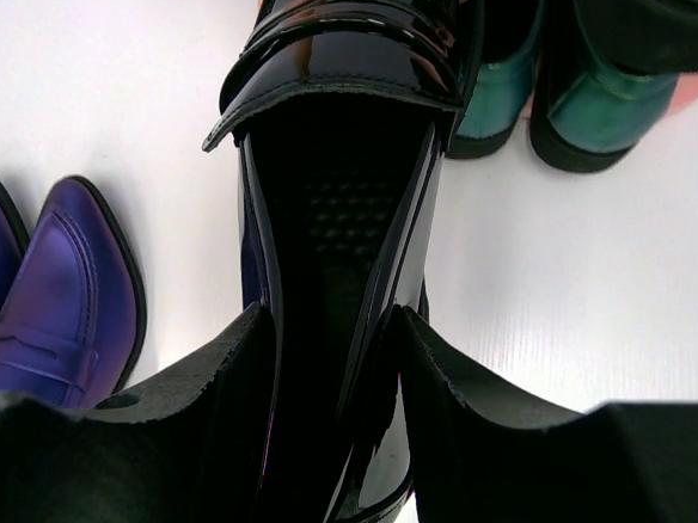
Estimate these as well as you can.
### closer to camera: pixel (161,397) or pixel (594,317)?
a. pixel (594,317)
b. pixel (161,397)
b

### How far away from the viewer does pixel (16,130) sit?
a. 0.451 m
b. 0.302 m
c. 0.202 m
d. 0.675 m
a

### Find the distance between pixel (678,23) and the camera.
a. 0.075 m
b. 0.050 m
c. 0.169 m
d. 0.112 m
c

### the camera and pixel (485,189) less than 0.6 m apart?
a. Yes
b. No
a

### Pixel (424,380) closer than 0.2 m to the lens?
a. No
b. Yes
b

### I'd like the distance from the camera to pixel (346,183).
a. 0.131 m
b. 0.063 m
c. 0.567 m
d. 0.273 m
a

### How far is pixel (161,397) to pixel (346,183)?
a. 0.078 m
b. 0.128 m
a

